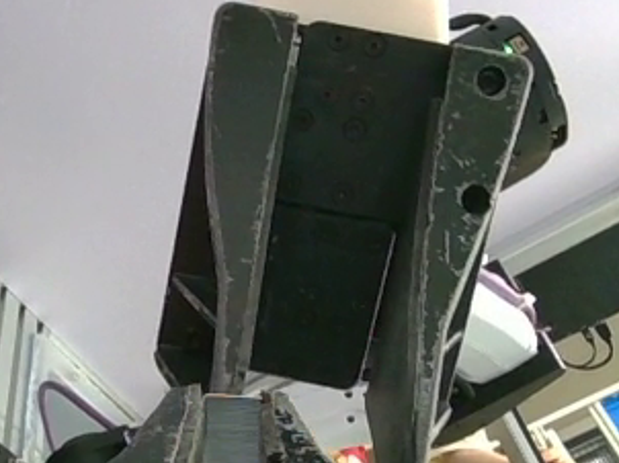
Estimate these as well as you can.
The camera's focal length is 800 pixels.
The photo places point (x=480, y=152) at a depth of 20.9 centimetres.
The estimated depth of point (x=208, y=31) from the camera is 70.2 centimetres.
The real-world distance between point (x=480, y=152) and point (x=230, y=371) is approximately 8.8 centimetres.
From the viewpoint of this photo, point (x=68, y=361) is 85.8 centimetres away.
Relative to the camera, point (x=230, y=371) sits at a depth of 16.7 centimetres.
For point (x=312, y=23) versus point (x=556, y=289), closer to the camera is point (x=312, y=23).
